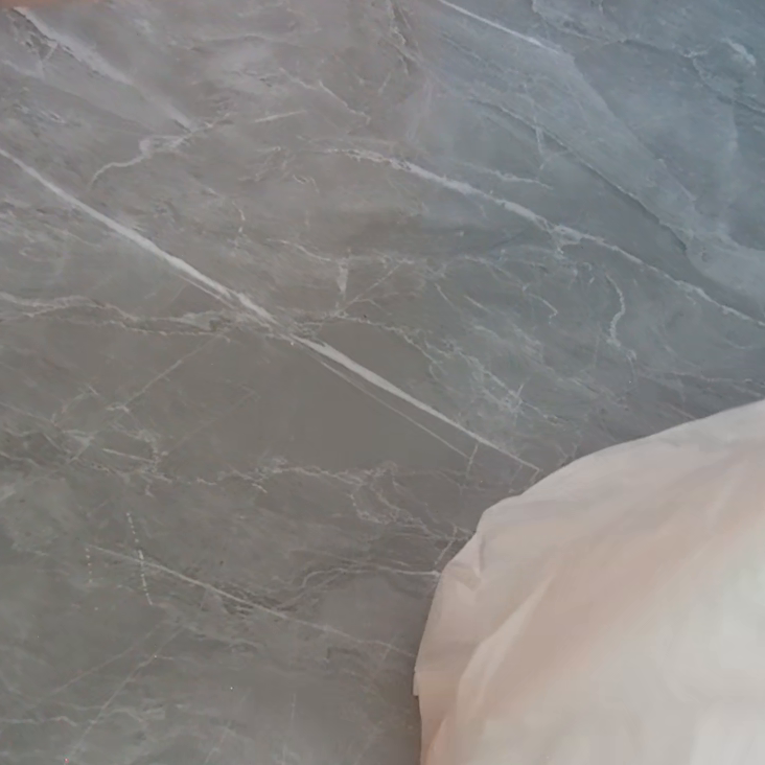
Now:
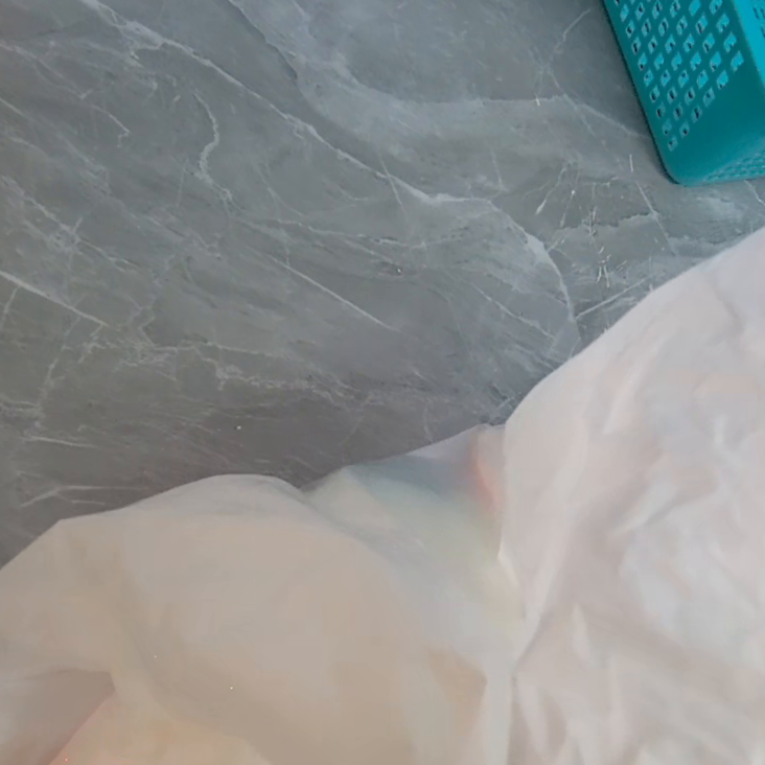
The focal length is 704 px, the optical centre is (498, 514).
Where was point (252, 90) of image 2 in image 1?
[650, 265]
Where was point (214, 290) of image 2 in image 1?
[624, 437]
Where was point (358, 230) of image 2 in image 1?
[744, 375]
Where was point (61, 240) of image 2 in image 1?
[509, 403]
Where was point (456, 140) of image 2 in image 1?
out of view
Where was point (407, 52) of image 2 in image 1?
out of view
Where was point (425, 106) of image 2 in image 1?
out of view
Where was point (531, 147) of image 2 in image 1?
out of view
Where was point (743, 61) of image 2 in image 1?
out of view
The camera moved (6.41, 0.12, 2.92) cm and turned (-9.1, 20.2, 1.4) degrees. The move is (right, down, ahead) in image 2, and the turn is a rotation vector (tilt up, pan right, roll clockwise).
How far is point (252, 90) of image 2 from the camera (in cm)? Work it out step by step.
In image 1: (650, 265)
Lens distortion: small, but non-square pixels can throw off triangulation
Depth by eye ≈ 34.3 cm
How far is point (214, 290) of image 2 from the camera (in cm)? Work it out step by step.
In image 1: (624, 437)
Lens distortion: small, but non-square pixels can throw off triangulation
Depth by eye ≈ 31.7 cm
